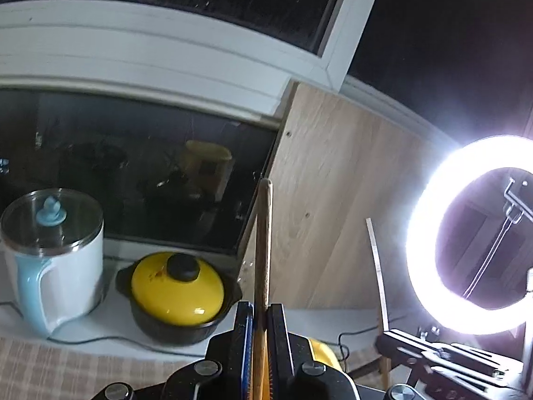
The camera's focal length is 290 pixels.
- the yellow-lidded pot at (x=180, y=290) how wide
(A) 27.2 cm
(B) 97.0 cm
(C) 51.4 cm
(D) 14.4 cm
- D
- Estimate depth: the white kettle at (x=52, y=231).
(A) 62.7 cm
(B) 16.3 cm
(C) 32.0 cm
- C
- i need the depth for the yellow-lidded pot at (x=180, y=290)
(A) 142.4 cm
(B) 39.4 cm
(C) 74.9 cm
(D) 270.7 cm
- B
